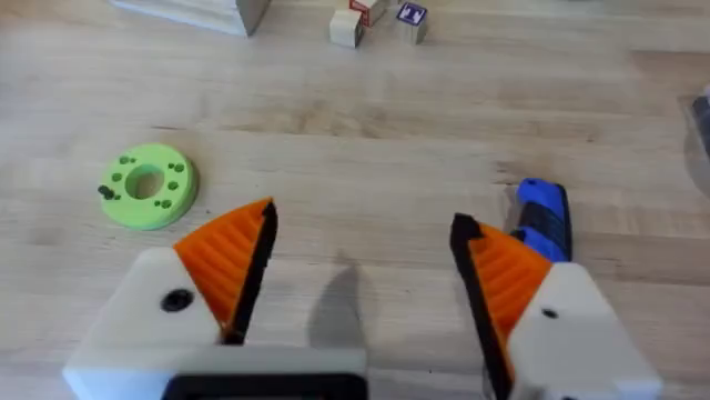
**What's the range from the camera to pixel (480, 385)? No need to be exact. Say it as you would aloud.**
three hundred forty-five millimetres

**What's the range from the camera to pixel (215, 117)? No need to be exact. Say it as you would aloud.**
four hundred forty-five millimetres

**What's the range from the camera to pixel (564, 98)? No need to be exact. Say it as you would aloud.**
four hundred fifty-one millimetres

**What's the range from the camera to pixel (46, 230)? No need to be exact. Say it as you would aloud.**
three hundred ninety-nine millimetres

